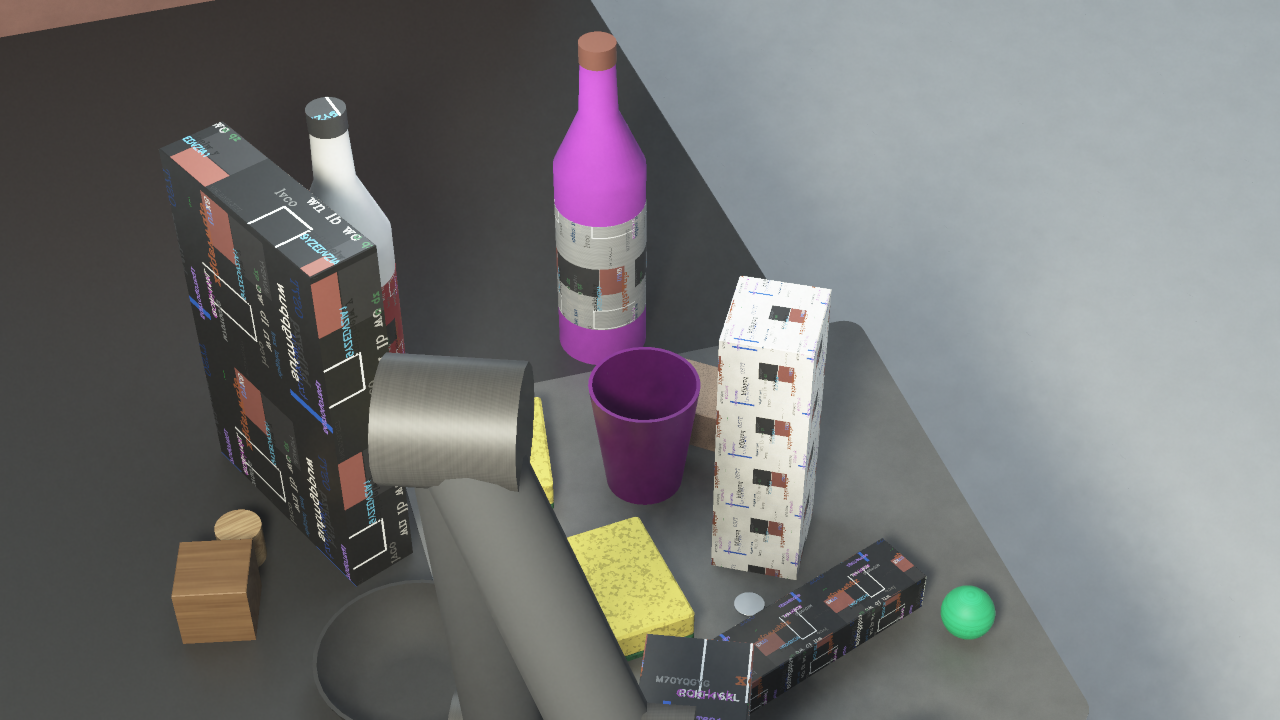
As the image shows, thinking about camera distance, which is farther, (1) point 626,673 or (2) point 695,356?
(2) point 695,356

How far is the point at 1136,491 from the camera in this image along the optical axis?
2397 millimetres

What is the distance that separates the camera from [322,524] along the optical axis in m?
1.437

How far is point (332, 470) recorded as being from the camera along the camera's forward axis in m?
1.368

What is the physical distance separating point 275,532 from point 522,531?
2.246 feet

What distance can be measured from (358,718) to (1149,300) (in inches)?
65.69

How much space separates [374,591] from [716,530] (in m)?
0.259

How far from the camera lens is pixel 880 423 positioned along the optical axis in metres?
1.574

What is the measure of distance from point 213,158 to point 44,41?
2.571 feet

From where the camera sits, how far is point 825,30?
3215mm

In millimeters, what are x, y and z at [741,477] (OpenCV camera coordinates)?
(74, 86, 1385)

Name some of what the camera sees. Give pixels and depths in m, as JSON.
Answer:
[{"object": "coin", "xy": [748, 604], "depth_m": 1.424}, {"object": "bottle", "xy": [600, 216], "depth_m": 1.524}]

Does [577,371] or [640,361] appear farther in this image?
[577,371]

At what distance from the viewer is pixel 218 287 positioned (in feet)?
4.531

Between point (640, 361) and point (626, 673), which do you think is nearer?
point (626, 673)

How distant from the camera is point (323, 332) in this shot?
1274mm

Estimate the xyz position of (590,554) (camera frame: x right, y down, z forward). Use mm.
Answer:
(-37, 147, 1425)

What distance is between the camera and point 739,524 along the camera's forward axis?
141.8 centimetres
